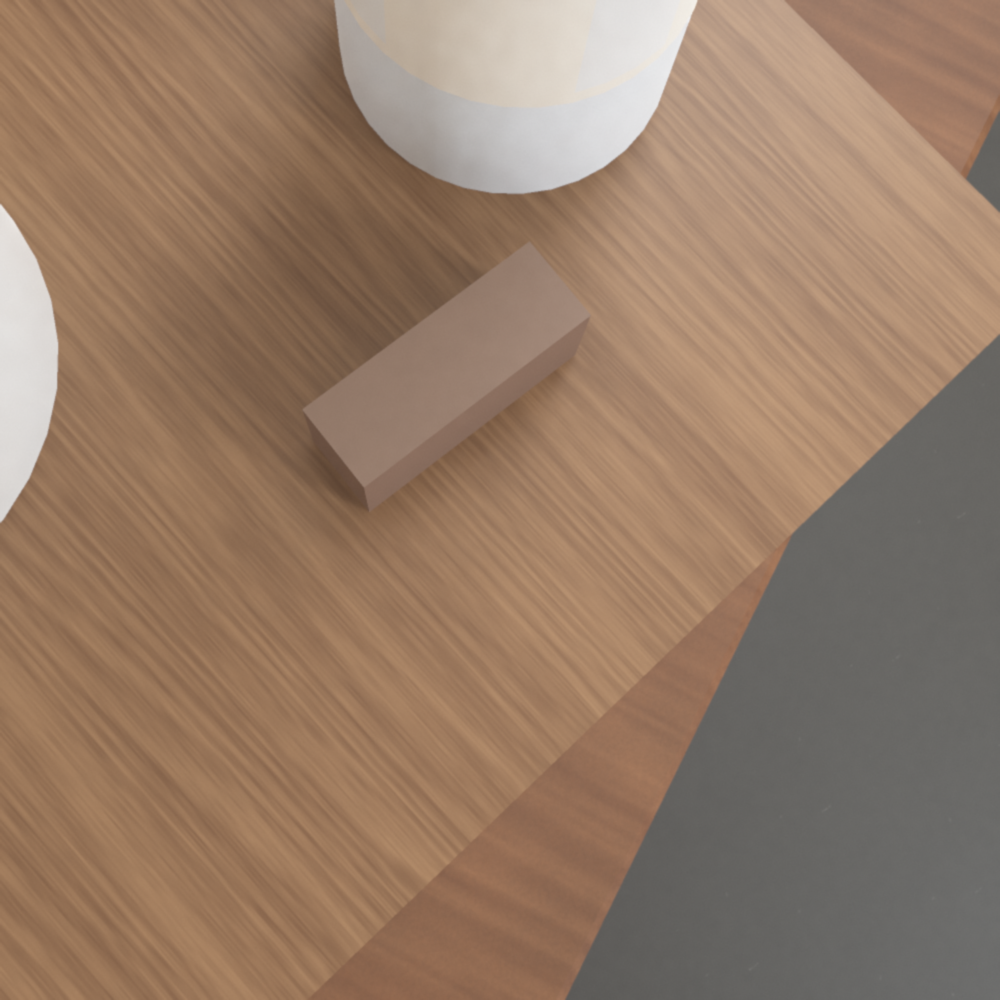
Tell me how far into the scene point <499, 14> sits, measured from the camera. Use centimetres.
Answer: Approx. 21.9 cm
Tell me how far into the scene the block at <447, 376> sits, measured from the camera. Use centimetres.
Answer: Approx. 25.2 cm
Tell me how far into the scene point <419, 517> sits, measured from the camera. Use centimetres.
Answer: Approx. 27.4 cm
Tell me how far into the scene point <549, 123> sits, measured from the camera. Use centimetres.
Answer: Approx. 25.8 cm
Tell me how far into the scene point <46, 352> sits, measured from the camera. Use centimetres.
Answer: Approx. 26.7 cm
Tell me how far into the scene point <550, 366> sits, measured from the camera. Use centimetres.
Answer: Approx. 27.4 cm
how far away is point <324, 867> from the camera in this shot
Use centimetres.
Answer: Approx. 26.0 cm
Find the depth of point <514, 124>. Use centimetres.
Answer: Approx. 25.7 cm
